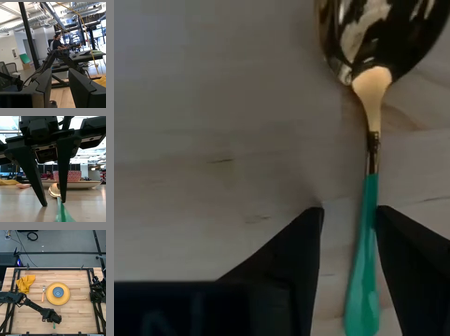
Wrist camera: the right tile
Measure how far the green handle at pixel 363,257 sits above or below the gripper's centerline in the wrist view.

Down by 0.007 m

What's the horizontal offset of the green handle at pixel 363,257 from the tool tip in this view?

Right by 0.004 m

